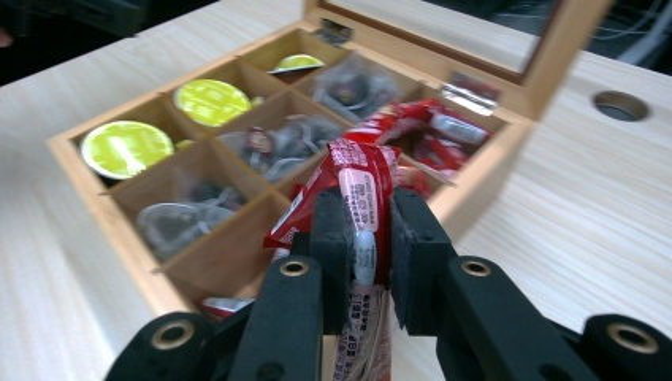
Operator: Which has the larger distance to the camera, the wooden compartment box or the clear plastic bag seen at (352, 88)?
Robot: The clear plastic bag
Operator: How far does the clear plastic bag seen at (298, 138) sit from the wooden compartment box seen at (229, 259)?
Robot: 0.090 meters
